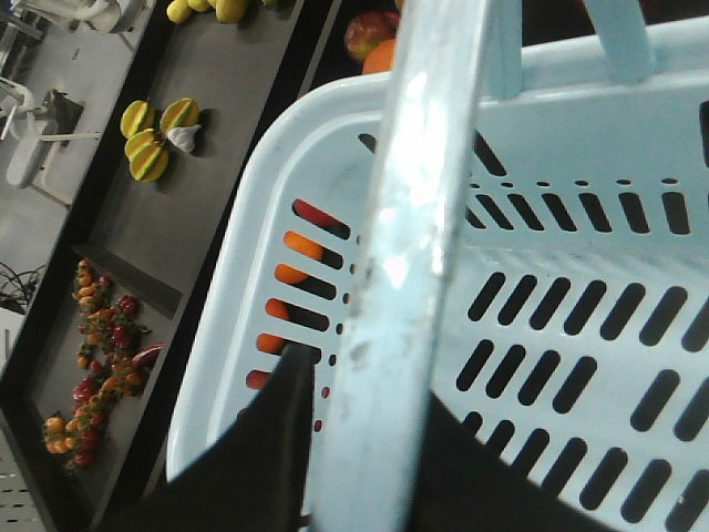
Prompt: Please tell me the depth of the point at [655, 159] as seen from the camera. (in m) Tell me briefly.
Response: The camera is separated from the point at [655, 159] by 0.203 m.

Prompt: Is distance camera to the point at [629, 463] smaller than 0.2 m? (Y/N)
Response: N

Prompt: Would the point at [122, 311] be more than 0.72 m from the camera in this shot? (Y/N)
Response: Y

